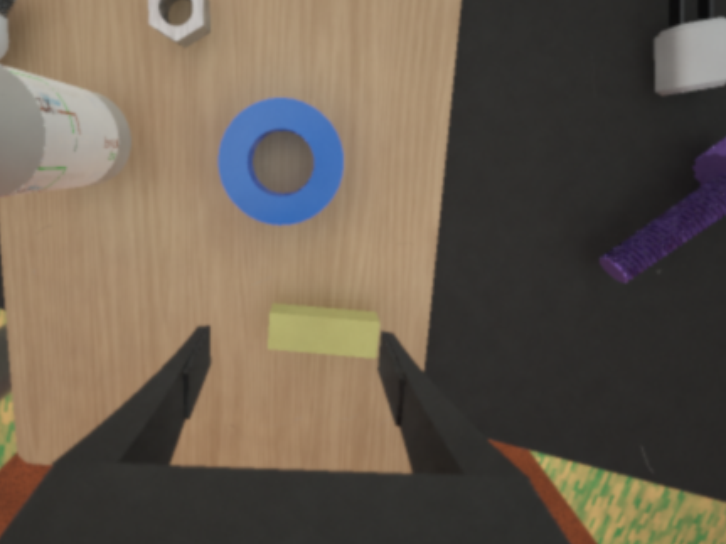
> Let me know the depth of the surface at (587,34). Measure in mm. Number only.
217
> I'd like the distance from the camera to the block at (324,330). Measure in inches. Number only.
8.8
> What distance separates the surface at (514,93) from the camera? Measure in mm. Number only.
220
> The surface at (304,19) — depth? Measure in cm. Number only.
19.6
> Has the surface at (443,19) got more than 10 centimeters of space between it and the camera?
Yes.
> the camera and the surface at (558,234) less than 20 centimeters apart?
No.
